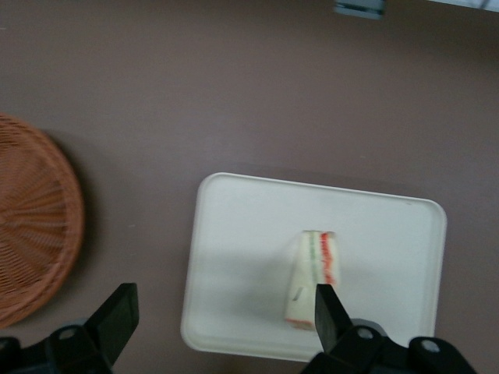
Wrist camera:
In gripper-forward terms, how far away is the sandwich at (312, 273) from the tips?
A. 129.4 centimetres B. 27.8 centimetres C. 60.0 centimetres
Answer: B
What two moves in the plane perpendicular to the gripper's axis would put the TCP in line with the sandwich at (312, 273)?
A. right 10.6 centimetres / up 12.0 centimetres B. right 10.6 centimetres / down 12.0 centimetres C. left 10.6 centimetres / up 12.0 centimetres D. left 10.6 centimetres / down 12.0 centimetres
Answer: B
